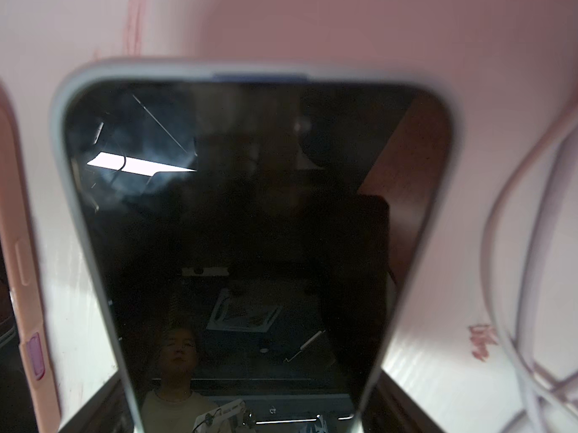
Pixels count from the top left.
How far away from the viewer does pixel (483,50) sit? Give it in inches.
3.6 inches or so.
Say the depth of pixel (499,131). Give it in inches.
Maybe 3.9 inches.
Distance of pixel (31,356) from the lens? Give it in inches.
4.1 inches.
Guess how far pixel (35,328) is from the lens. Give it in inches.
Pixel (35,328) sits about 4.1 inches away.
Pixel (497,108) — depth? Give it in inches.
3.8 inches or so.
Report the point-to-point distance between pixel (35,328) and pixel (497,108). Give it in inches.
Just about 7.3 inches.
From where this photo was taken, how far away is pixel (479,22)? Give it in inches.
3.5 inches, roughly.
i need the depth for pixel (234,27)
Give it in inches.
Estimated at 3.4 inches.
